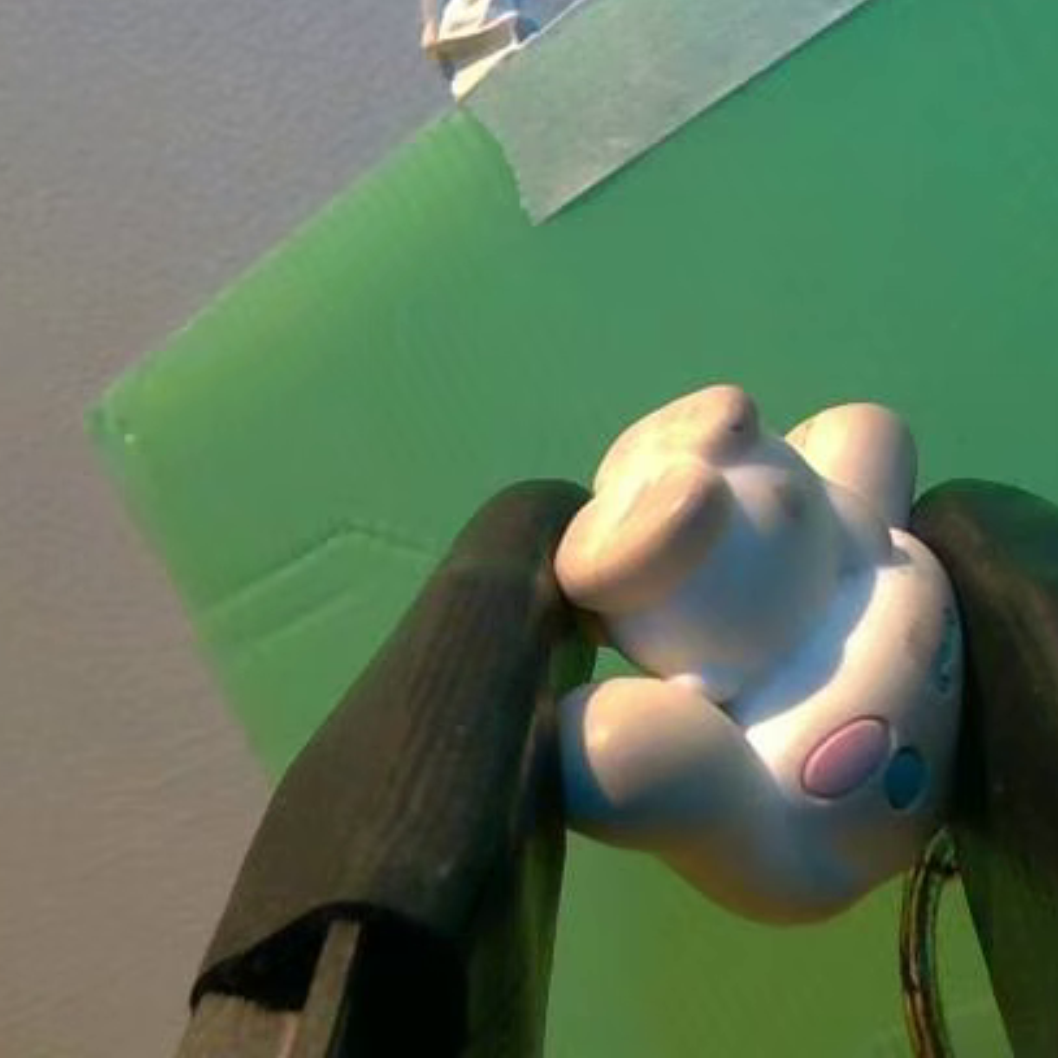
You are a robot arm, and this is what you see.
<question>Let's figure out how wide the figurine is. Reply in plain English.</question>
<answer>In reality, the figurine is 0.025 metres wide.</answer>
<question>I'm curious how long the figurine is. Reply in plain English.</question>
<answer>In real life, the figurine is about 0.038 metres long.</answer>
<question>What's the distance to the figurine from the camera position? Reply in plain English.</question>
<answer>The distance between the lens and the figurine is 0.076 metres.</answer>
